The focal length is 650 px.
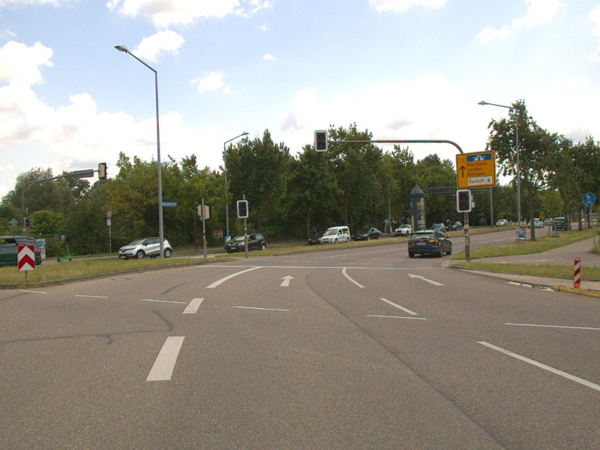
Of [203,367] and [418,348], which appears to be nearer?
[203,367]

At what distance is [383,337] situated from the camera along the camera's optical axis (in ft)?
29.8

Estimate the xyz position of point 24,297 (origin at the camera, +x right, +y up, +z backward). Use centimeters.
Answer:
(-715, -180, -1678)

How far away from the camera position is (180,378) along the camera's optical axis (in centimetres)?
681

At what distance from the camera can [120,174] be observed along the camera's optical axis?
53802mm

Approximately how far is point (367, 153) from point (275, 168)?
59.1 feet

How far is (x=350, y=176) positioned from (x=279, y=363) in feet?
235

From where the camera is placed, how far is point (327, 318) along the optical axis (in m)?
11.4

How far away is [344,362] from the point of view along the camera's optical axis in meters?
7.45

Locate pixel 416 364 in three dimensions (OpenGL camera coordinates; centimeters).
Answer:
(131, -148, -728)

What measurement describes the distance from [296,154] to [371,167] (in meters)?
9.96

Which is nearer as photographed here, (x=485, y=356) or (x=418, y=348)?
(x=485, y=356)

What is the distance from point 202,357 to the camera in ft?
25.6

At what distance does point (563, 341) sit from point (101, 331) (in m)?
6.85

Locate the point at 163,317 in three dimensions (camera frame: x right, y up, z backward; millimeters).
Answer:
(-2509, -1613, -11933)

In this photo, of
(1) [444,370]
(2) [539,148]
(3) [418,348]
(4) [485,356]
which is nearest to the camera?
(1) [444,370]

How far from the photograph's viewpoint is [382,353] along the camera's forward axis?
796 centimetres

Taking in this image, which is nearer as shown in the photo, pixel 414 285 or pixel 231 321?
pixel 231 321

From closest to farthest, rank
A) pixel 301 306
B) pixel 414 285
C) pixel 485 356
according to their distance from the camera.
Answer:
pixel 485 356 → pixel 301 306 → pixel 414 285

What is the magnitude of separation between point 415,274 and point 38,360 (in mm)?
14852

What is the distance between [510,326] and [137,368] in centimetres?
564

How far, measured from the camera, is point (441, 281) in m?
18.3

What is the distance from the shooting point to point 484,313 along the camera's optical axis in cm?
1138
